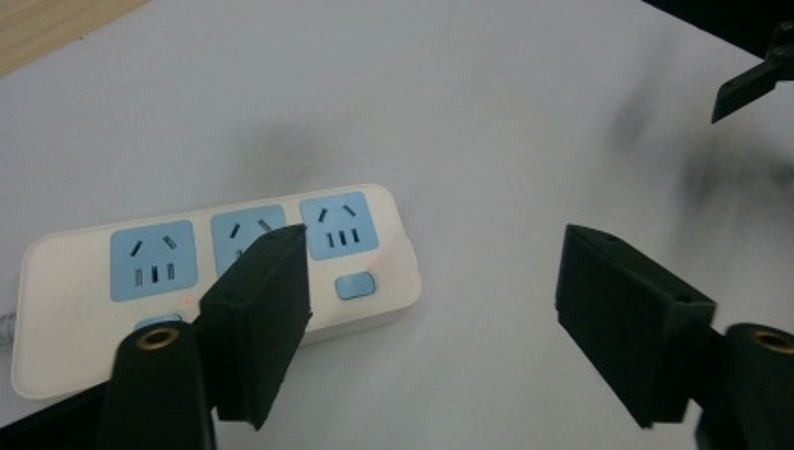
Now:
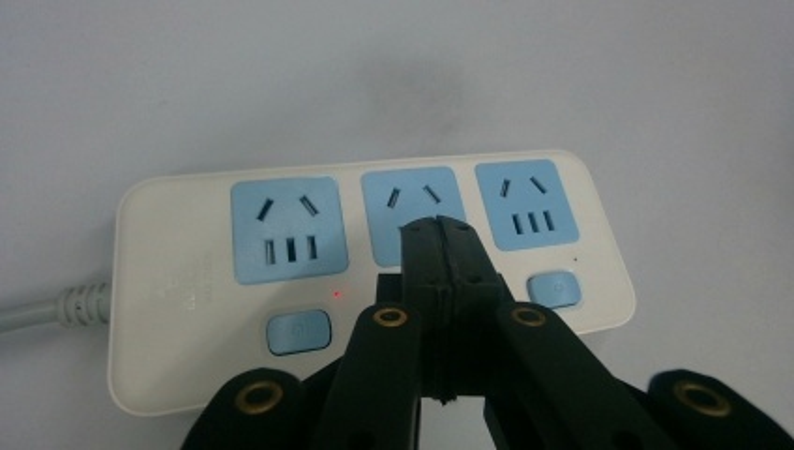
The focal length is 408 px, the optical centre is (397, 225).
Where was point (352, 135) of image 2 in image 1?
[224, 188]
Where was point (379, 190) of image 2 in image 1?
[224, 226]
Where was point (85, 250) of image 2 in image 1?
[4, 294]
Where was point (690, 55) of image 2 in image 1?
[506, 98]
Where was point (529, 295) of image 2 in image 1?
[336, 291]
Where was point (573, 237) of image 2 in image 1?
[374, 246]
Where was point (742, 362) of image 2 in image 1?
[535, 328]
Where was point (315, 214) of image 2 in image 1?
[174, 248]
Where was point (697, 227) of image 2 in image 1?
[505, 230]
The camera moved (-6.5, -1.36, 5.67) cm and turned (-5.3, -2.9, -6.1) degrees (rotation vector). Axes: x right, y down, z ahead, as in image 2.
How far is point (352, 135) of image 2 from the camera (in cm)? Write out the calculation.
Same point in image 1: (224, 188)
Lens distortion: small
Without the rotation = (224, 188) rotated by (5.3, 2.9, 6.1) degrees = (252, 134)
Parallax in x = 252 - 352 = -100 px
Pixels from centre = 252 - 397 = -145 px
Depth = (focal length × move right - pixels from centre × move ahead) / parallax = (408 × (-6.5) - (-145) × 5.67) / (-100) = (-2652 - (-822.15)) / (-100) = -1829.85 / (-100) = 18.3 cm
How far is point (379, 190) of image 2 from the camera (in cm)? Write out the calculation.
Same point in image 1: (224, 226)
Lens distortion: small
Without the rotation = (224, 226) rotated by (5.3, 2.9, 6.1) degrees = (250, 171)
Parallax in x = 250 - 379 = -129 px
Pixels from centre = 250 - 397 = -147 px
Depth = (focal length × move right - pixels from centre × move ahead) / parallax = (408 × (-6.5) - (-147) × 5.67) / (-129) = (-2652 - (-833.49)) / (-129) = -1818.51 / (-129) = 14.1 cm
